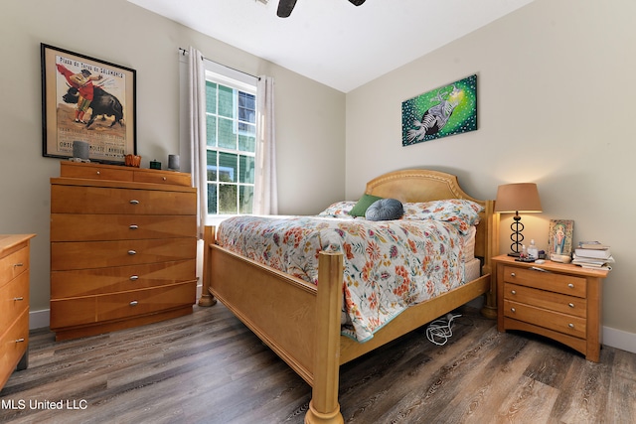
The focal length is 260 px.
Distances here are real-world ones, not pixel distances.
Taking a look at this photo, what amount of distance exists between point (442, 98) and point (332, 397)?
9.92 ft

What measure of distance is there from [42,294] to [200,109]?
2090 mm

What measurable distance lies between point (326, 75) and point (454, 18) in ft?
5.42

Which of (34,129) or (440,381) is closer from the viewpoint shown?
(440,381)

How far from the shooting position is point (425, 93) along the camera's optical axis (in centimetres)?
305

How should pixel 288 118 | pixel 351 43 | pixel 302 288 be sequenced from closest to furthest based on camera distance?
pixel 302 288, pixel 351 43, pixel 288 118

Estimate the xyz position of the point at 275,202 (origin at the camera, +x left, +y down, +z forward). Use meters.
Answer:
(0.53, -0.12, 3.26)

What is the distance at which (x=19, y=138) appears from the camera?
1996 millimetres

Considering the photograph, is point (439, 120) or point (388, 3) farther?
point (439, 120)

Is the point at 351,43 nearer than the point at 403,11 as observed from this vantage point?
No

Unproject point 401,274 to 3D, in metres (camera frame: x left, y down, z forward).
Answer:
(-0.48, 0.36, 1.48)

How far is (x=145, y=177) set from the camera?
220cm

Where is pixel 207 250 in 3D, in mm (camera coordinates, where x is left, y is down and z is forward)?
(1055, 369, 2486)

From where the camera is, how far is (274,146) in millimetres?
3264

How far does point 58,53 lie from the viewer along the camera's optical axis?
2105 mm

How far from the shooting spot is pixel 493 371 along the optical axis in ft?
5.06

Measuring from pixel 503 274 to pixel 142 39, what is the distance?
3821 millimetres

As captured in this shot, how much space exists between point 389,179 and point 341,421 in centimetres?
272

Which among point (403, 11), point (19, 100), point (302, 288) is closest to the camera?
point (302, 288)

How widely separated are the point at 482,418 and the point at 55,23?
3892 millimetres

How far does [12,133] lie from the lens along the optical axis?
6.48 feet

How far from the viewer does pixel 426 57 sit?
307 centimetres

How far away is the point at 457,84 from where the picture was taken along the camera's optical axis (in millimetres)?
2770
